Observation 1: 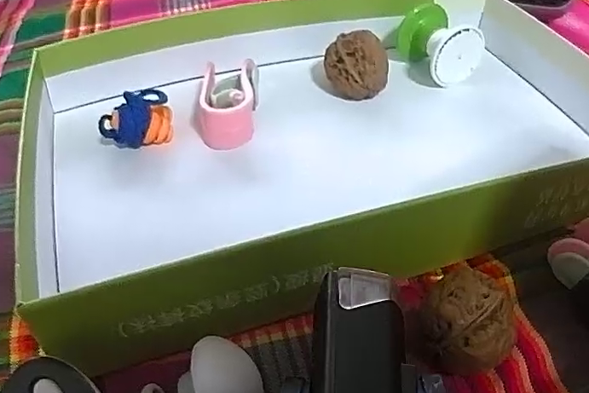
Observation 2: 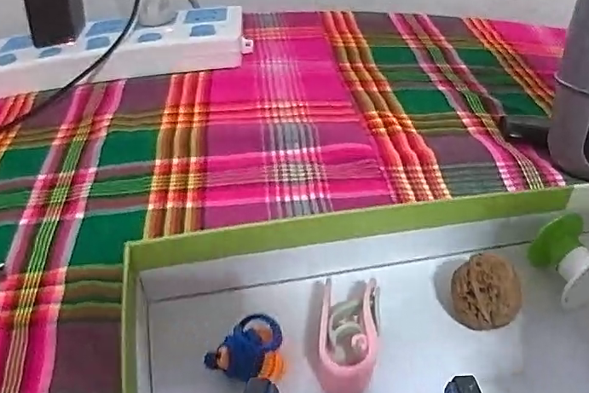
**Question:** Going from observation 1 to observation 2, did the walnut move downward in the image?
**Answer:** yes

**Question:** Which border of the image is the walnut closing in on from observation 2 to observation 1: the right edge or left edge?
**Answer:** left edge

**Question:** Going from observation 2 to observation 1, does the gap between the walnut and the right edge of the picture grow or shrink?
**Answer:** grow

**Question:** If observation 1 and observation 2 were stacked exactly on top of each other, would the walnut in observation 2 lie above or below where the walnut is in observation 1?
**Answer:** below

